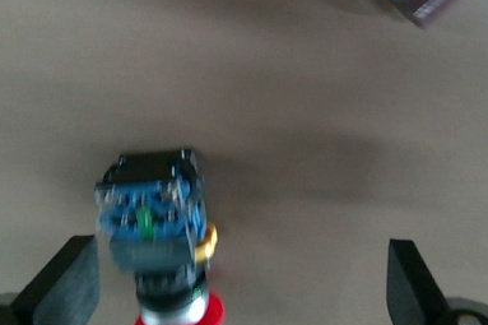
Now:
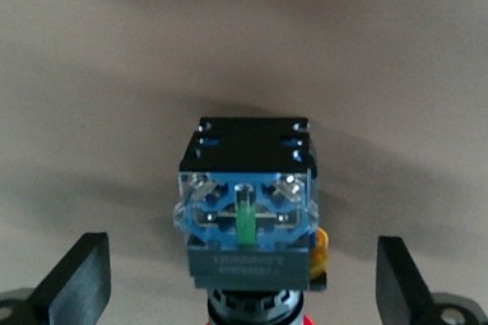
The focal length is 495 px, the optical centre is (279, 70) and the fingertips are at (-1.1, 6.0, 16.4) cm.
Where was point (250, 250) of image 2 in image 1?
[150, 242]
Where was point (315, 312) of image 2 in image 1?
[216, 284]
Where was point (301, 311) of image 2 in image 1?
[203, 284]
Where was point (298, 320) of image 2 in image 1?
[202, 292]
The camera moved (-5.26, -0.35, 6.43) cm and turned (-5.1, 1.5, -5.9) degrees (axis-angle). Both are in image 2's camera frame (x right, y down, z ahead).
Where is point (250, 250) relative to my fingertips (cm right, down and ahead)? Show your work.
Same point in image 1: (150, 242)
Lens distortion: small
Without the rotation = (150, 242) rotated by (5.1, -1.5, 5.9) degrees = (125, 181)
Parallax in x = 125 - 250 = -125 px
Pixels from centre = 125 - 279 = -154 px
Depth = (focal length × move right - pixels from centre × move ahead) / parallax = (495 × (-5.26) - (-154) × 6.43) / (-125) = (-2603.7 - (-990.22)) / (-125) = -1613.48 / (-125) = 12.9 cm
Right of the camera = (x - centre x) × depth / focal length = (250 - 279) × 12.9 / 495 = -0.8 cm
Down from the camera = (y - centre y) × depth / focal length = (250 - 70) × 12.9 / 495 = 4.7 cm
Offset = (right, down, depth) - fingertips = (-0.8, 4.7, 12.9) - (-1.1, 6.0, 16.4) = (0.3, -1.3, -3.5) cm
Would closing now pinch that exact spot? maybe
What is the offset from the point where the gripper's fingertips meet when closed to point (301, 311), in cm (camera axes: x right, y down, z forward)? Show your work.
Same point in image 1: (203, 284)
Lens distortion: small
Without the rotation = (203, 284) rotated by (5.1, -1.5, 5.9) degrees = (174, 225)
Parallax in x = 174 - 301 = -127 px
Pixels from centre = 174 - 279 = -105 px
Depth = (focal length × move right - pixels from centre × move ahead) / parallax = (495 × (-5.26) - (-105) × 6.43) / (-127) = (-2603.7 - (-675.15)) / (-127) = -1928.55 / (-127) = 15.2 cm
Right of the camera = (x - centre x) × depth / focal length = (301 - 279) × 15.2 / 495 = 0.7 cm
Down from the camera = (y - centre y) × depth / focal length = (311 - 70) × 15.2 / 495 = 7.4 cm
Offset = (right, down, depth) - fingertips = (0.7, 7.4, 15.2) - (-1.1, 6.0, 16.4) = (1.8, 1.4, -1.2) cm
Would closing now pinch that exact spot? maybe
